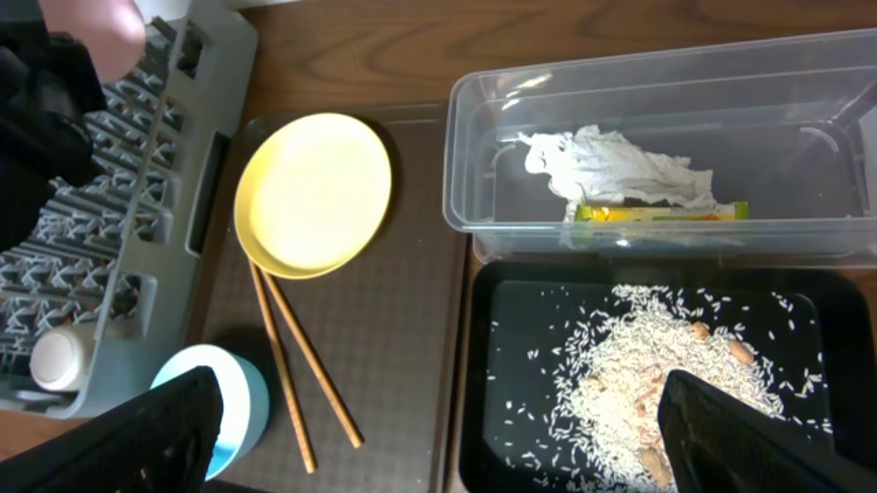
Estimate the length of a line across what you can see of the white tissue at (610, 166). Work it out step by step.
Physical span ≈ 13.3 cm
Edges: (527, 168), (689, 165)
Apparent span = √((689 − 527)² + (168 − 165)²) = 162 px
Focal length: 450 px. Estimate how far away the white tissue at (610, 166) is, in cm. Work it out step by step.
Depth = focal length × physical span / apparent span = 450 × 13.3 / 162 = 36.9 cm
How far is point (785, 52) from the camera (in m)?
0.313
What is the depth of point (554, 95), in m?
0.371
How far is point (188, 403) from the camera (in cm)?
8.8
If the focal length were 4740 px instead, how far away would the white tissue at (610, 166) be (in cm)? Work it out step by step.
Depth = focal length × physical span / apparent span = 4740 × 13.3 / 162 = 389.1 cm
